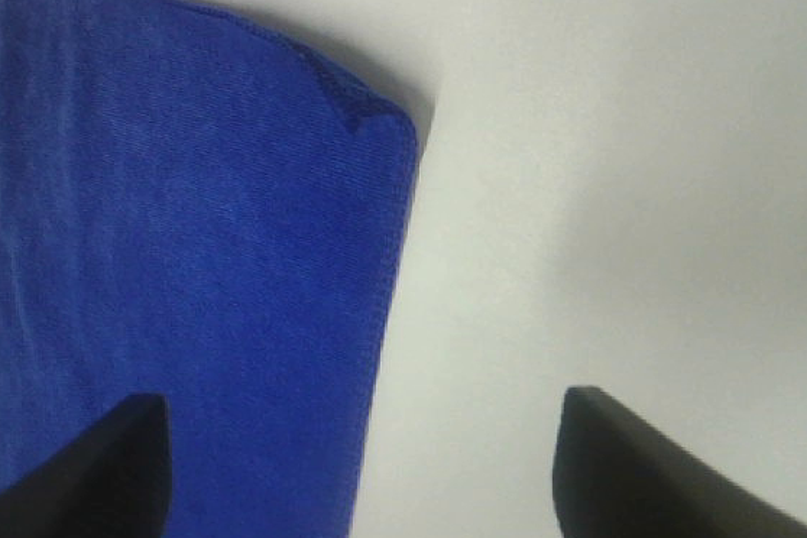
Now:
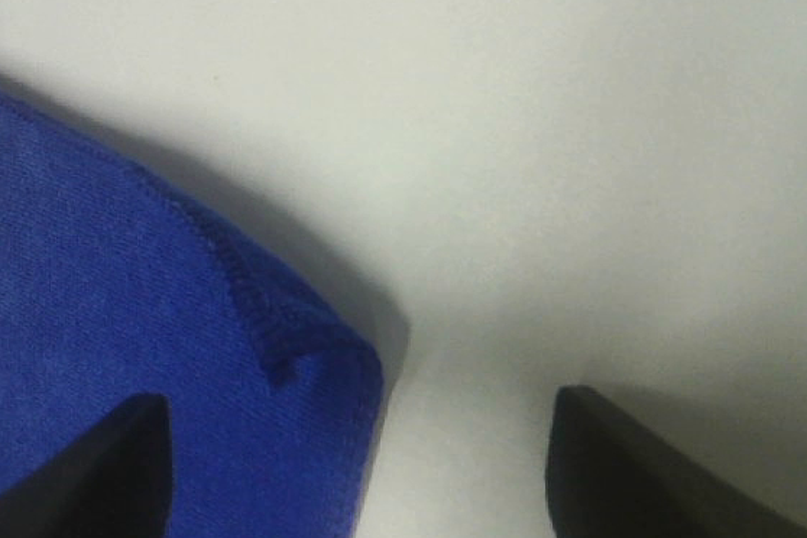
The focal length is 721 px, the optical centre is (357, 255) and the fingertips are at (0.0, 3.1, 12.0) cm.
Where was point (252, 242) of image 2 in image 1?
[327, 57]
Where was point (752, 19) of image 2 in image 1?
out of view
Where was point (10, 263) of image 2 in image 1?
[139, 114]
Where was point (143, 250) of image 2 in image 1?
[243, 86]
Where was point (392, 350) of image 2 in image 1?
[421, 120]
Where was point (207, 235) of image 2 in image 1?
[298, 50]
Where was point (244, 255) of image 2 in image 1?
[324, 63]
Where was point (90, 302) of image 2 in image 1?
[205, 131]
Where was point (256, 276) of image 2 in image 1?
[333, 73]
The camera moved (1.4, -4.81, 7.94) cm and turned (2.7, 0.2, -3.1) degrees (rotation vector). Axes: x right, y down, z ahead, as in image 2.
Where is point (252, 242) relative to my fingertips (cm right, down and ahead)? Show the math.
Match in image 1: (327, 57)
Lens distortion: small
Corrected for the turn = (327, 57) rotated by (-2.7, -0.2, 3.1) degrees = (335, 92)
Parallax in y = 92 − 242 = -150 px
Pixels from centre = 92 − 255 = -163 px
Depth = (focal length × move down − pixels from centre × move ahead) ÷ parallax = (721 × (-4.81) − (-163) × 7.94) ÷ (-150) = (-3468.01 − (-1294.22)) ÷ (-150) = -2173.79 ÷ (-150) = 14.5 cm
Right of the camera = (x − centre x) × depth ÷ focal length = (252 − 357) × 14.5 ÷ 721 = -2.1 cm
Down from the camera = (y − centre y) × depth ÷ focal length = (242 − 255) × 14.5 ÷ 721 = -0.3 cm
From the fingertips = (right, down, depth) − fingertips = (-2.1, -0.3, 14.5) − (0.0, 3.1, 12.0) = (-2.1, -3.4, 2.5) cm
Between the fingers? no
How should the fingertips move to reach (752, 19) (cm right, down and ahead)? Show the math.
Match in image 1: out of view, so can't triangulate
Depth by eye ≈ 11.1 cm
Right of the camera = (x − centre x) × depth ÷ focal length = (752 − 357) × 11.1 ÷ 721 = 6.1 cm
Down from the camera = (y − centre y) × depth ÷ focal length = (19 − 255) × 11.1 ÷ 721 = -3.6 cm
From the fingertips = (right, down, depth) − fingertips = (6.1, -3.6, 11.1) − (0.0, 3.1, 12.0) = (6.1, -6.7, -0.9) cm
Between the fingers? no
